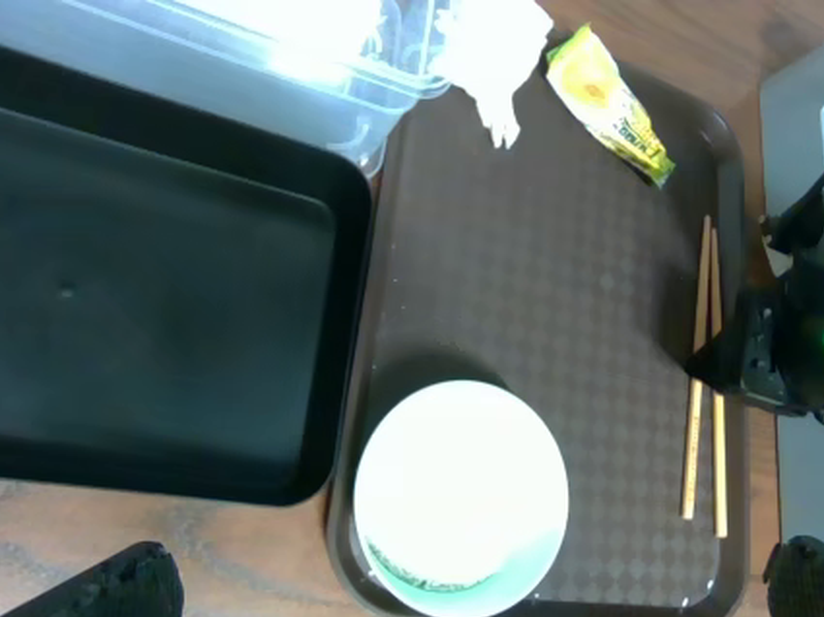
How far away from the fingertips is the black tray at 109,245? It measures 11.7 inches.
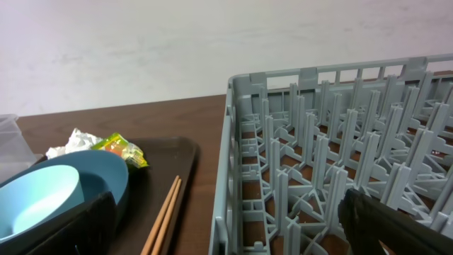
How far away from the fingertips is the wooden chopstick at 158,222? It measures 8.5 inches.
